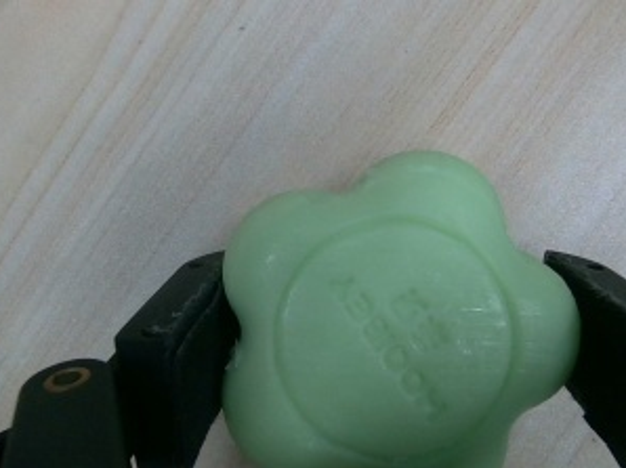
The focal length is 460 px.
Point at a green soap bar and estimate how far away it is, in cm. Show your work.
Pixel: (408, 322)
Edge pixels: (241, 324), (577, 329)
Size in pixels = √((577 − 241)² + (329 − 324)²) = 336 px
Actual size ≈ 5.6 cm
Distance from the camera = focal length × actual size ÷ size in pixels = 460 × 5.6 ÷ 336 = 7.7 cm
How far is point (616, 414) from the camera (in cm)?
7.4
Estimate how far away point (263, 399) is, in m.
0.07
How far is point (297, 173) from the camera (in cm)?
11.1
